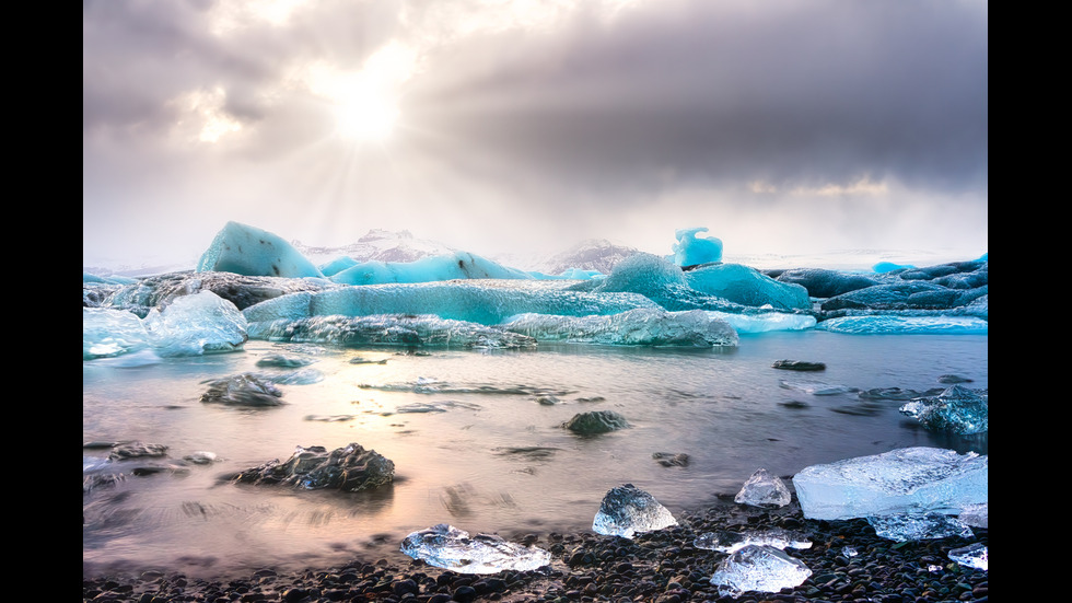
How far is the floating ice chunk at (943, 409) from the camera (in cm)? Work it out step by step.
Edge pixels: (899, 409), (987, 409)
Real size ≈ 30.7 cm
Size in the image = 987 - 899 = 88 px
Focal length ≈ 590 px
Distance = focal length * real size / size in the image = 590 * 30.7 / 88 = 205.8 cm
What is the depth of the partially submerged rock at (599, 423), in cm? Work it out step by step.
Edge pixels: (561, 428), (625, 418)
Real size ≈ 21.8 cm
Size in the image = sqrt((625 - 561)^2 + (428 - 418)^2) = 65 px
Distance = focal length * real size / size in the image = 590 * 21.8 / 65 = 197.9 cm
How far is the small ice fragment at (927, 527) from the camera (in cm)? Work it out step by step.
Edge pixels: (875, 532), (969, 526)
Real size ≈ 18.4 cm
Size in the image = sqrt((969 - 875)^2 + (532 - 526)^2) = 94 px
Distance = focal length * real size / size in the image = 590 * 18.4 / 94 = 115.5 cm
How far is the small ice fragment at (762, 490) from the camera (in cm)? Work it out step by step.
Edge pixels: (734, 497), (791, 497)
Real size ≈ 12.9 cm
Size in the image = 791 - 734 = 57 px
Distance = focal length * real size / size in the image = 590 * 12.9 / 57 = 133.5 cm
